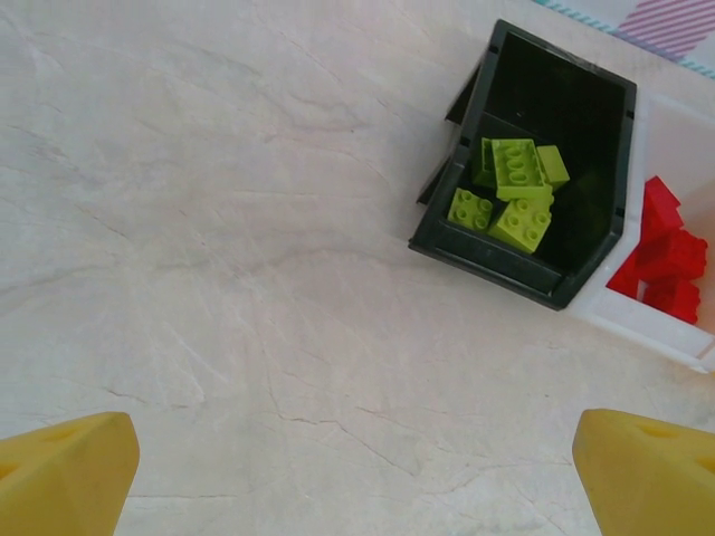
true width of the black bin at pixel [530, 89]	12.1 centimeters
